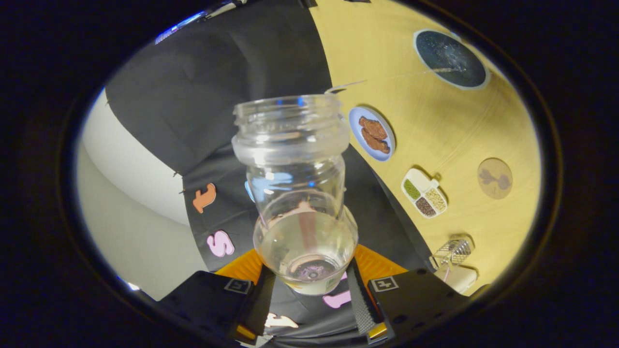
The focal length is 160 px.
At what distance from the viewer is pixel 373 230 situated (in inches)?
25.42

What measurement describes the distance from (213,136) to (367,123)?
43.26 inches

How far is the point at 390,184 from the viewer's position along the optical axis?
526mm

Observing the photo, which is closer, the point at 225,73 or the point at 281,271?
the point at 281,271

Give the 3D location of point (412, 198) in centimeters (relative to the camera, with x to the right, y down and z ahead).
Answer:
(29.3, 6.5, 41.0)

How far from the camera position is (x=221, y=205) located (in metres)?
0.927

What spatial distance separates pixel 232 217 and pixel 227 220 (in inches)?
2.21

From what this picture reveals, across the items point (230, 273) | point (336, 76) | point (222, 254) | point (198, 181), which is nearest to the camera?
point (230, 273)

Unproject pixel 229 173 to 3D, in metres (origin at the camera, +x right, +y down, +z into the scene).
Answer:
(-0.602, -0.052, 1.016)

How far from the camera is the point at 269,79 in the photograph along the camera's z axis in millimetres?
724

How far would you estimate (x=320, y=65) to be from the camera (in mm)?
708

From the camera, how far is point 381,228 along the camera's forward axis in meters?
0.641

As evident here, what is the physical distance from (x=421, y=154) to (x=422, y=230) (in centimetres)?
34.1

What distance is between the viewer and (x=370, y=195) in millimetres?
699

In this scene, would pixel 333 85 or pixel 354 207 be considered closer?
pixel 333 85

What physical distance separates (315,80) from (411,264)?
4.226 feet

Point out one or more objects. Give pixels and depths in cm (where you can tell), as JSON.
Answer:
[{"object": "round brown coaster", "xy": [494, 178]}, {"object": "small wire basket", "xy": [452, 251]}, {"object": "yellow wooden table", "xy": [435, 121], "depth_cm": 20.9}]

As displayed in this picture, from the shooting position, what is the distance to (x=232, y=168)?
1.028 m
